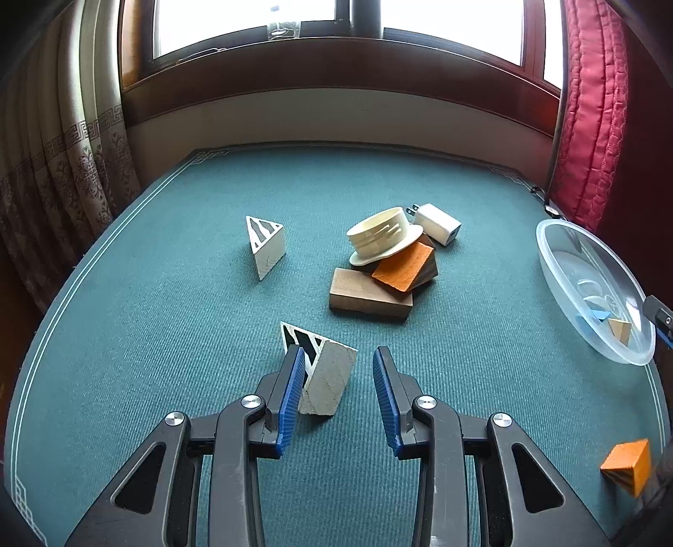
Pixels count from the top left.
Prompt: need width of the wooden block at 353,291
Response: 0.9 inches.

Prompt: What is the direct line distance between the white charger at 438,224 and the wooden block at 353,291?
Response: 4.8 inches.

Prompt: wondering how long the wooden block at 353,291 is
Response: 2.3 inches.

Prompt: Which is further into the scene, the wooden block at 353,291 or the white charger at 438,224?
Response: The white charger.

